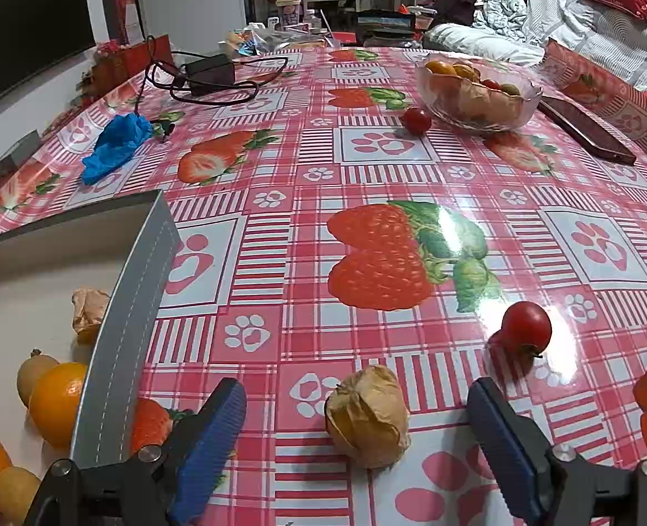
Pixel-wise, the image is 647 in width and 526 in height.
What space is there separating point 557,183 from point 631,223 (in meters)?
0.068

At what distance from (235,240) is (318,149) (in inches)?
4.28

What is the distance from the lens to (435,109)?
27.6 cm

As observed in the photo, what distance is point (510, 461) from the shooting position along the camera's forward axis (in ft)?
0.216

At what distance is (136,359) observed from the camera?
4.76 inches

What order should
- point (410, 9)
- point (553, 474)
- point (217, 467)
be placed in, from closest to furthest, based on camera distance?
point (553, 474)
point (217, 467)
point (410, 9)

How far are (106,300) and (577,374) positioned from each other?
0.669ft

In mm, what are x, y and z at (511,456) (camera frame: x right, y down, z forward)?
(47, 48, 66)

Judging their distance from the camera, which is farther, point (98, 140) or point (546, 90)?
point (546, 90)

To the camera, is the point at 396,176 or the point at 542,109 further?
the point at 542,109

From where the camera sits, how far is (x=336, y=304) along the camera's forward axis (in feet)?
0.475

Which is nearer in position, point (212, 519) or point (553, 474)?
point (553, 474)

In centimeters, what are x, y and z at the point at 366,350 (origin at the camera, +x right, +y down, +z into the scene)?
(1.6, 3.4, 12.8)

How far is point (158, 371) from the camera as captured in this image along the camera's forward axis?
0.126 meters

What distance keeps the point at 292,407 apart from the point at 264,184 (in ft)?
0.481

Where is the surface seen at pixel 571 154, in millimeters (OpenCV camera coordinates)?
(228, -110, 247)

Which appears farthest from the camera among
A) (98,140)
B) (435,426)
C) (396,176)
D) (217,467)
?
(98,140)

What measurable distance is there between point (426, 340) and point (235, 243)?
0.107 metres

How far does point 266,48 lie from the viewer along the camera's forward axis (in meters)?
0.808

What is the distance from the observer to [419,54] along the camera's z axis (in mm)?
516

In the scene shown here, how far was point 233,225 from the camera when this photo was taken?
187 millimetres

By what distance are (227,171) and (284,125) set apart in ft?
0.265

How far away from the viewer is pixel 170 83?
0.519 metres
